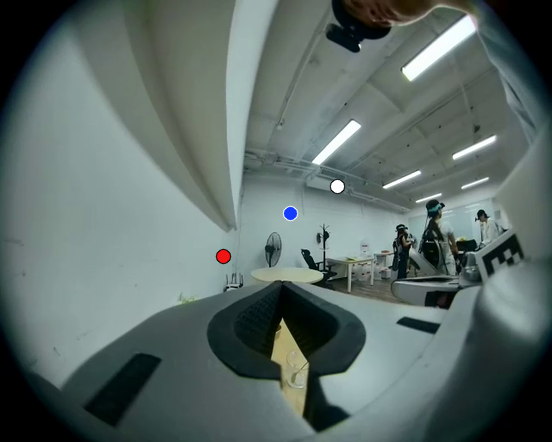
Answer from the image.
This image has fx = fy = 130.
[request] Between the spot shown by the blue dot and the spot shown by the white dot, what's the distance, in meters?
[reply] It's about 1.61m.
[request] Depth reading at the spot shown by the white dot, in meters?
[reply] Its depth is about 3.54m.
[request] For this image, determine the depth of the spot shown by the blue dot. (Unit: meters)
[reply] Looks like 3.49m.
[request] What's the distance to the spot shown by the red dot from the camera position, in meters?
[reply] Approximately 1.79m.
